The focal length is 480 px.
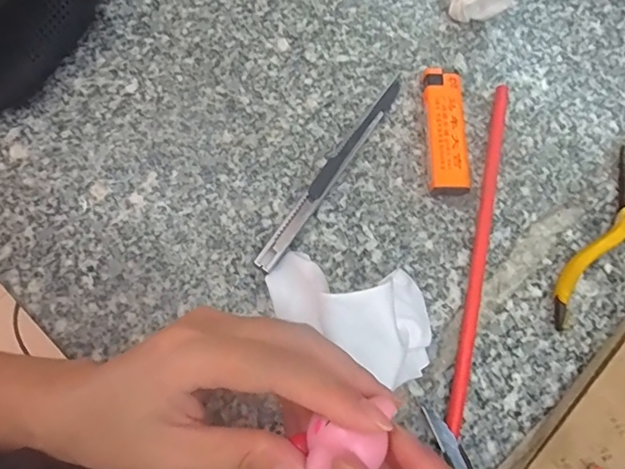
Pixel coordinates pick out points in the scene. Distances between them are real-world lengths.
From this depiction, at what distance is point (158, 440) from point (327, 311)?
9.3 cm

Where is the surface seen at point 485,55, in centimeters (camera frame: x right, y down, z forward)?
(11.4, -11.8, 31.4)

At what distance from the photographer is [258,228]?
0.281 metres

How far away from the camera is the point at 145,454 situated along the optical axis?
17.5 cm

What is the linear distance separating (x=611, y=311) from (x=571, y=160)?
0.093m

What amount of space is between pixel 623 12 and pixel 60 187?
38.5 centimetres

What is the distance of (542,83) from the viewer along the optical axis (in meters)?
0.309

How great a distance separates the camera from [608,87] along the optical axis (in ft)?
1.010

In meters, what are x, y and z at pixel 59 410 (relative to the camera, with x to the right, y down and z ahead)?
(-0.101, 0.070, 0.190)

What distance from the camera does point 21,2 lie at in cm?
28.2

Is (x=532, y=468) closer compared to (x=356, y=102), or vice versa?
(x=532, y=468)

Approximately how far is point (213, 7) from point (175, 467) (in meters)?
0.281

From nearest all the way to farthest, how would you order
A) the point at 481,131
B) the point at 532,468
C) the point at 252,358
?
the point at 252,358
the point at 532,468
the point at 481,131

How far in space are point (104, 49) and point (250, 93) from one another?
0.332 feet

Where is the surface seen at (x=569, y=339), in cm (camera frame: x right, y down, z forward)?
(14.3, 5.9, 26.5)

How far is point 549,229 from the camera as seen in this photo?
0.926 feet

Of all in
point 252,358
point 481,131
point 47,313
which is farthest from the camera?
point 481,131

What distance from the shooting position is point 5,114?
296 millimetres

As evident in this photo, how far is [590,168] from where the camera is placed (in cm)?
29.3

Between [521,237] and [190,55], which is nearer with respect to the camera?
[521,237]

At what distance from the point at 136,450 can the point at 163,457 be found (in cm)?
1.1

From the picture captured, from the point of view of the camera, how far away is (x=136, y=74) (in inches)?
12.11

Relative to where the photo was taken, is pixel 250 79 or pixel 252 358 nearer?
pixel 252 358
